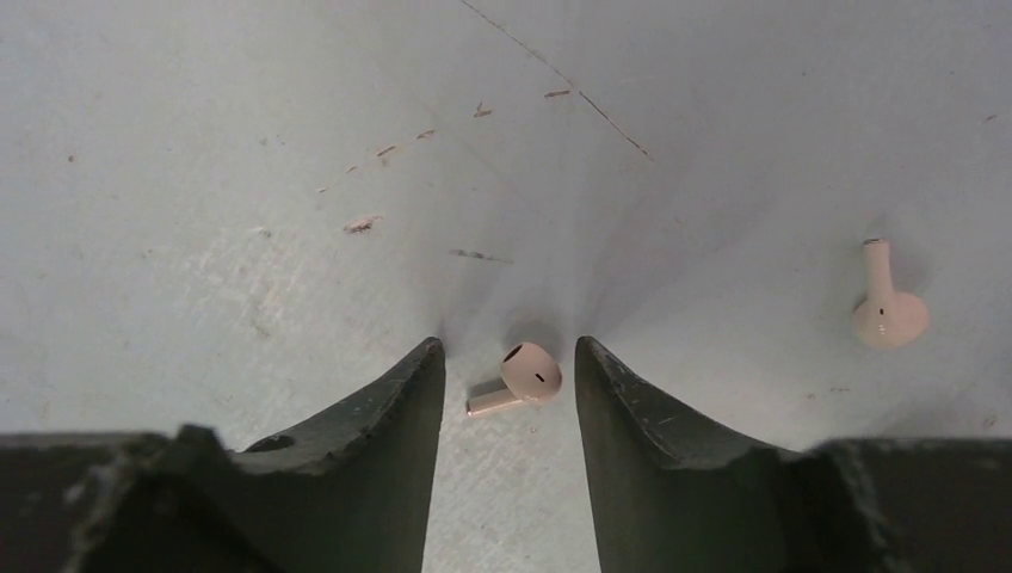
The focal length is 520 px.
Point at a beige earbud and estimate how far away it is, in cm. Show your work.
Location: (532, 373)
Endpoints: (493, 412), (549, 356)
Size in pixels = √((549 − 493)² + (412 − 356)²) = 79 px
Real size ≈ 2.5 cm
Depth = focal length × real size ÷ size in pixels = 520 × 2.5 ÷ 79 = 16.5 cm
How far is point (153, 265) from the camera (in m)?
0.139
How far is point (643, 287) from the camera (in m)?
0.147
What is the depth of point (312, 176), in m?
0.133
